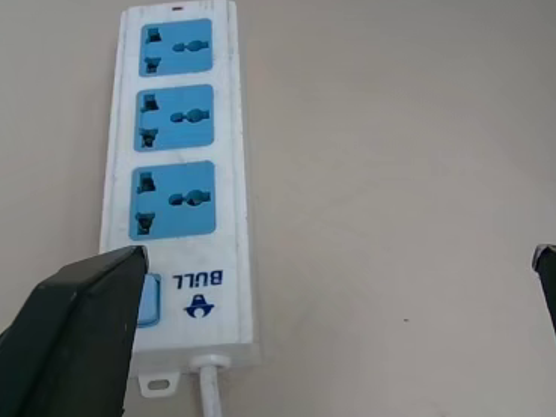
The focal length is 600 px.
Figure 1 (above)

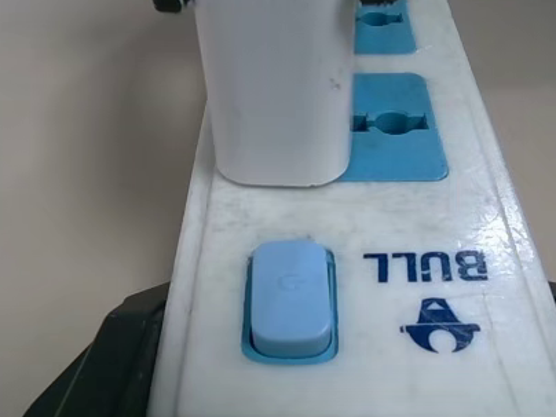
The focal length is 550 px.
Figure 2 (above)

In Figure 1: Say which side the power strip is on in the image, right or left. left
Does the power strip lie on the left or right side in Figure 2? right
